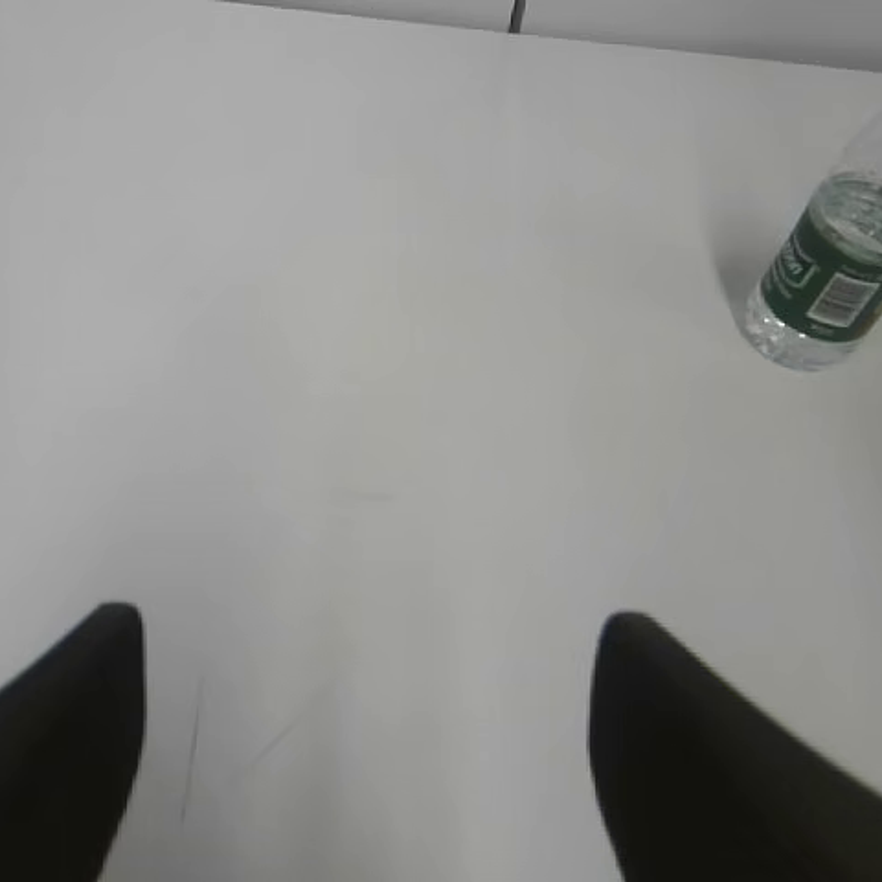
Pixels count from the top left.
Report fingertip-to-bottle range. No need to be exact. 384 mm
